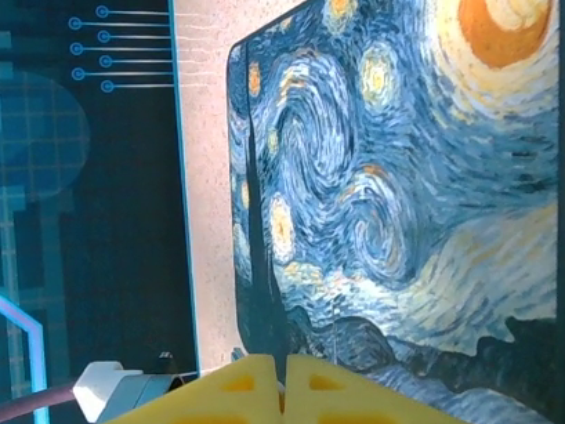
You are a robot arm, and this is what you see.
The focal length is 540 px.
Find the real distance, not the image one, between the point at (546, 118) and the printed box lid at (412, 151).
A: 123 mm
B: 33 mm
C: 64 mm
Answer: B
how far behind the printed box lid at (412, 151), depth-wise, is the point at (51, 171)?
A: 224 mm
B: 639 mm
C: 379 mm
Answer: B
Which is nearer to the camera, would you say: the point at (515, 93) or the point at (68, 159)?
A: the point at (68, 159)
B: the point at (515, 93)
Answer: B
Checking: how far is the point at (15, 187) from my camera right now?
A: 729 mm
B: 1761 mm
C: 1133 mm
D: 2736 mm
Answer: A
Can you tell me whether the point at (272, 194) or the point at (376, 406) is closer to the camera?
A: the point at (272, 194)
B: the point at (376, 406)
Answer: B
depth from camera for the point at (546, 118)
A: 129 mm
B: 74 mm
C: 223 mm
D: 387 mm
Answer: B
